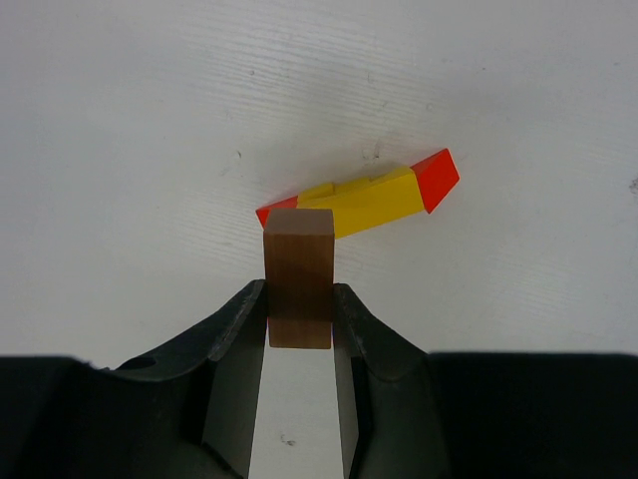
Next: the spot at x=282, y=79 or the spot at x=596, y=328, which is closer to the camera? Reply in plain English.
The spot at x=282, y=79 sits closer.

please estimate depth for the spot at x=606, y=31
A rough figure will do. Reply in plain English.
That's 243mm.

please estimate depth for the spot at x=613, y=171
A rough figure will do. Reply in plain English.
It's 273mm away.

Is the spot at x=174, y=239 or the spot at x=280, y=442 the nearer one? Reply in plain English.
That's the spot at x=174, y=239.

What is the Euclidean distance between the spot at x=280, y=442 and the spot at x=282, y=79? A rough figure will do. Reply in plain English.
316mm

